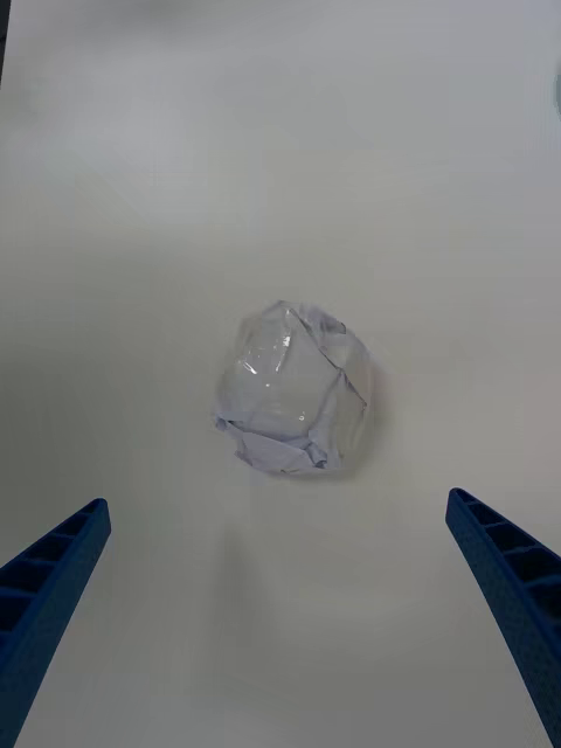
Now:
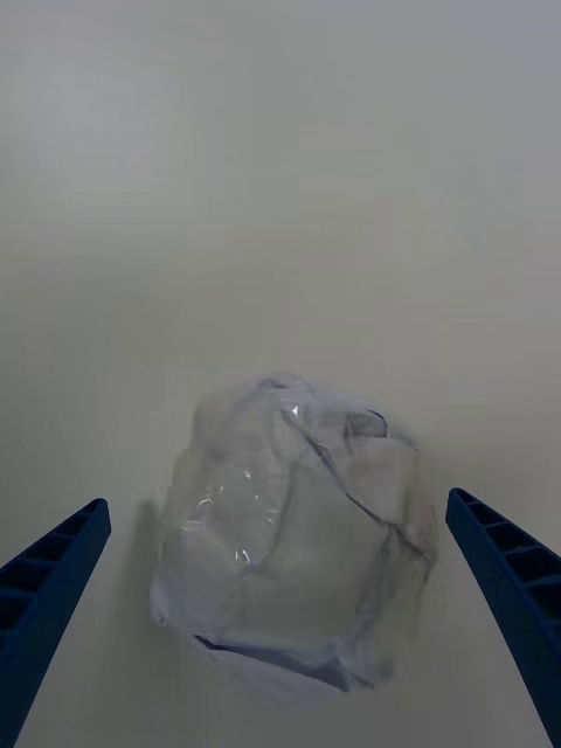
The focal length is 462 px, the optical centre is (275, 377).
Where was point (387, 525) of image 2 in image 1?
[339, 369]
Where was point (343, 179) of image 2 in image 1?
[343, 204]
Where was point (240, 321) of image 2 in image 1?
[268, 288]
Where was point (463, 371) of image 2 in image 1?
[409, 327]
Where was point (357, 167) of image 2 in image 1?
[353, 197]
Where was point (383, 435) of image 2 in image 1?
[344, 332]
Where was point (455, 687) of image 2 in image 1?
[384, 511]
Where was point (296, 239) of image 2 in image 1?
[309, 240]
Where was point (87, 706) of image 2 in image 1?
[155, 506]
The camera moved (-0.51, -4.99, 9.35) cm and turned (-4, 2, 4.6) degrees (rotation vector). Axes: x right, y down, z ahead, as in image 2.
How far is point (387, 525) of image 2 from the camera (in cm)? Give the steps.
Same point in image 1: (339, 369)
Lens distortion: small
With the camera's turn undone = (339, 369) rotated by (4, -2, -4.6) degrees = (321, 332)
Disparity in y = 332 - 525 = -193 px
Pixels from centre = 332 - 377 = -45 px
Depth = (focal length × move down - pixels from centre × move ahead) / disparity = (462 × (-4.99) - (-45) × 9.35) / (-193) = (-2305.38 - (-420.75)) / (-193) = -1884.63 / (-193) = 9.8 cm
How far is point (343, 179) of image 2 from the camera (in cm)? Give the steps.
Same point in image 1: (343, 204)
Lens distortion: small
With the camera's turn undone = (343, 204) rotated by (4, -2, -4.6) degrees = (313, 163)
Disparity in x = 313 - 343 = -30 px
Pixels from centre = 313 - 275 = 38 px
Depth = (focal length × move right - pixels from centre × move ahead) / disparity = (462 × (-0.51) - 38 × 9.35) / (-30) = (-235.62 - 355.3) / (-30) = -590.92 / (-30) = 19.7 cm
